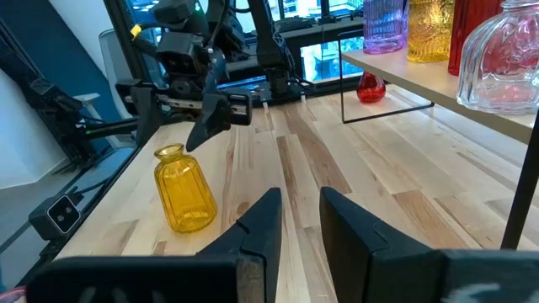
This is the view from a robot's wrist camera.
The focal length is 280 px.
Q1. how long is the thing, the yellow vase seen at (189, 205)
No need to be exact.
A1. 0.12 m.

Q2. What's the actual width across the yellow vase seen at (189, 205)? No need to be exact.
A2. 0.06 m.

Q3. Please compute the straight-line distance between the yellow vase seen at (189, 205) and the red vase seen at (371, 87). No need to be exact.
A3. 0.51 m.

Q4. Depth of the yellow vase seen at (189, 205) from the viewer? No need to be exact.
A4. 0.36 m.

Q5. Tell me the distance between the camera and the red vase seen at (371, 87). No need to be exact.
A5. 0.66 m.

